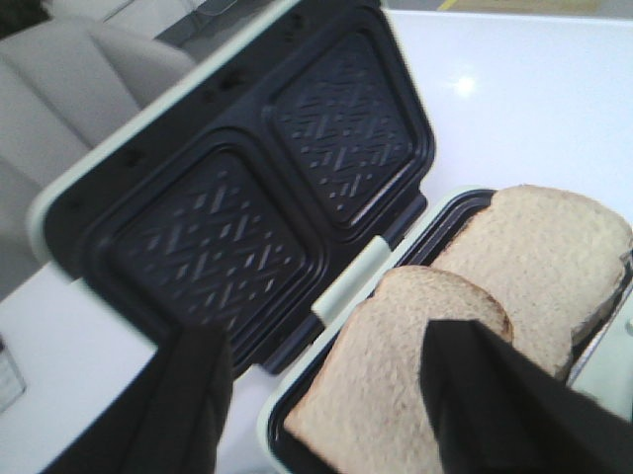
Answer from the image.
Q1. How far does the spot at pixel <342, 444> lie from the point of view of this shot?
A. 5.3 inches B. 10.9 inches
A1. B

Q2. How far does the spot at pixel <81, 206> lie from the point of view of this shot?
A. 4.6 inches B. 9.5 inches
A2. B

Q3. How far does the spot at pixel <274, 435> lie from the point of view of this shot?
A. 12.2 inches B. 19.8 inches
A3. A

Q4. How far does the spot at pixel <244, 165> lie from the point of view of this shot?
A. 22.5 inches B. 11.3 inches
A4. B

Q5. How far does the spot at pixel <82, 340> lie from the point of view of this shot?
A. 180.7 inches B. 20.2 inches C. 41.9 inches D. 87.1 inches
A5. B

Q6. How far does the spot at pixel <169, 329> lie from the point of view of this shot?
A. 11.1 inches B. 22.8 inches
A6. A

